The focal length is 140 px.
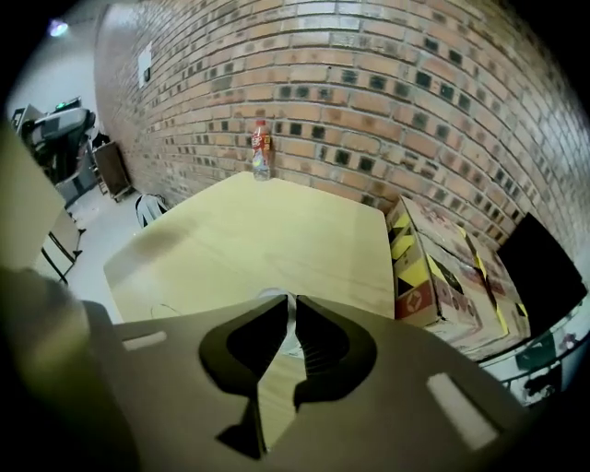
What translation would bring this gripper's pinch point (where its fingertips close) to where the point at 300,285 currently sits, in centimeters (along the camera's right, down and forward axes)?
(1.7, 3.7, 11.8)

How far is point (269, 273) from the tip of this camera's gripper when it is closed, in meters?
0.135

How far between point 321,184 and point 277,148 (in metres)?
0.209

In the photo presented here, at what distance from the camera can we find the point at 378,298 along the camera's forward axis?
0.699 ft

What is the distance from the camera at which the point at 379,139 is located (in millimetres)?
319

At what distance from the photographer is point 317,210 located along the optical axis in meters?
0.392

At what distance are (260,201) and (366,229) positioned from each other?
1.025 feet

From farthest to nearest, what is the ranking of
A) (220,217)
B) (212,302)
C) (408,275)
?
(220,217) → (408,275) → (212,302)

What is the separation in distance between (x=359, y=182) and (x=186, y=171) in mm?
1011

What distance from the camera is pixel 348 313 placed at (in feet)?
0.240

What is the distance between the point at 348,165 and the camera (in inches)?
15.88

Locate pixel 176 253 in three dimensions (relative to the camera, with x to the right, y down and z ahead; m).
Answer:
(-0.246, 0.044, 0.235)

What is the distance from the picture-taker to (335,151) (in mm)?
394

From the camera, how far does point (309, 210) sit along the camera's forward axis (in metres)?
0.388

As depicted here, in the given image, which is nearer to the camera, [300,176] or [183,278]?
[183,278]

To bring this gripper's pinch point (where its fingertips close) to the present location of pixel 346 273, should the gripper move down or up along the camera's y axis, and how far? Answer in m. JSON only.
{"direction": "down", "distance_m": 0.025}

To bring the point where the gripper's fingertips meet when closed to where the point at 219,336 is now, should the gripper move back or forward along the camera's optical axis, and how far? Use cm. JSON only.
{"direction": "back", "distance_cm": 5.8}

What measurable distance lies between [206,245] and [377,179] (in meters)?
0.508

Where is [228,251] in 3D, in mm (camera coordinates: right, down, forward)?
(-133, 38, 258)

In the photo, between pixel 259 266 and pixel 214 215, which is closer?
pixel 259 266

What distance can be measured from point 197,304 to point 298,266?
0.594ft

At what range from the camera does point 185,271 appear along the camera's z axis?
0.212 meters

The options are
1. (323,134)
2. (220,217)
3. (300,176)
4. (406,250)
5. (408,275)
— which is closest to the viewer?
(408,275)

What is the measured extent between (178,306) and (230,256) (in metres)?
0.126

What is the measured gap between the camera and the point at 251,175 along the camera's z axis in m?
0.538

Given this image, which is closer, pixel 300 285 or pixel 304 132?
pixel 300 285

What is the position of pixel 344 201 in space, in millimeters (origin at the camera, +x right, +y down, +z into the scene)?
(168, -105, 454)
